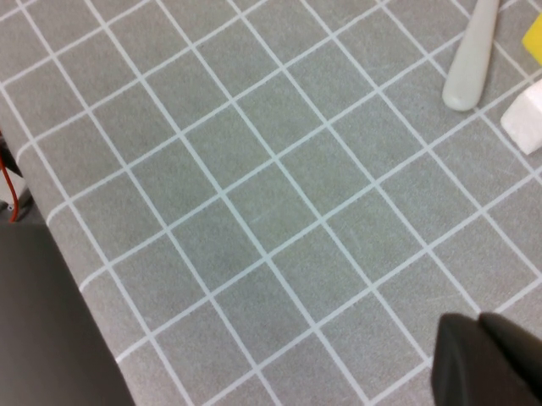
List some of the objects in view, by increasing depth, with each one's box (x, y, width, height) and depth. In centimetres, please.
1. white block: [501, 80, 41, 75]; 28.9 cm
2. white plastic utensil: [442, 0, 58, 112]; 30.7 cm
3. yellow block: [522, 14, 20, 51]; 31.4 cm

